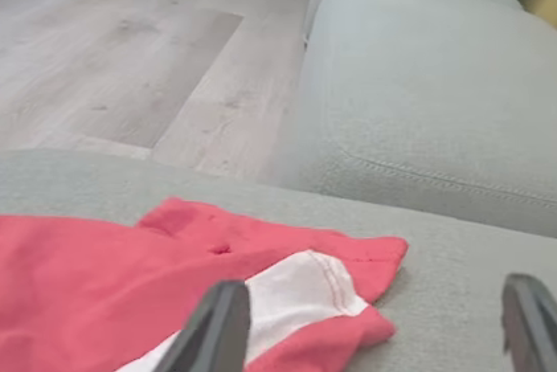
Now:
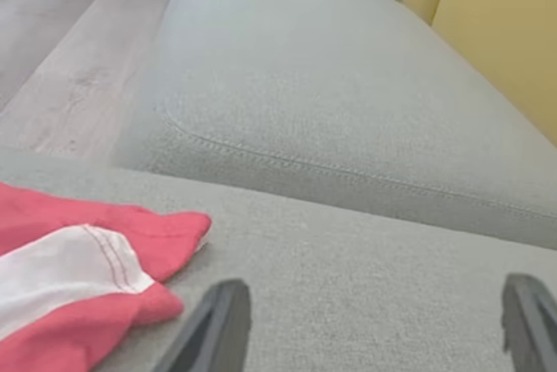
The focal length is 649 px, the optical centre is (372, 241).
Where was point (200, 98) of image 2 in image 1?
[363, 122]
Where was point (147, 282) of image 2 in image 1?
[361, 305]
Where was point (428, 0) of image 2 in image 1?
out of view
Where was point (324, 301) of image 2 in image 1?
hidden
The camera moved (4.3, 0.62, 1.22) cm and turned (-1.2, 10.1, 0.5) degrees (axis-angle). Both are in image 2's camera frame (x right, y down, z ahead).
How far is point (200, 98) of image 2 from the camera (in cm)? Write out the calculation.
In image 1: (363, 122)
Lens distortion: small
With the camera's turn undone = (363, 122) rotated by (1.2, -10.1, -0.5) degrees = (246, 106)
Disparity in x = 246 - 200 = 46 px
Pixels from centre = 246 - 372 = -126 px
Depth = (focal length * move right - pixels from centre * move ahead) / disparity = (649 * 4.3 - (-126) * 1.22) / 46 = (2790.7 - (-153.72)) / 46 = 2944.42 / 46 = 64.0 cm
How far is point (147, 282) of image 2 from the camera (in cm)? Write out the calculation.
In image 1: (361, 305)
Lens distortion: small
With the camera's turn undone = (361, 305) rotated by (1.2, -10.1, -0.5) degrees = (246, 293)
Disparity in x = 246 - 147 = 99 px
Pixels from centre = 246 - 372 = -126 px
Depth = (focal length * move right - pixels from centre * move ahead) / disparity = (649 * 4.3 - (-126) * 1.22) / 99 = (2790.7 - (-153.72)) / 99 = 2944.42 / 99 = 29.7 cm
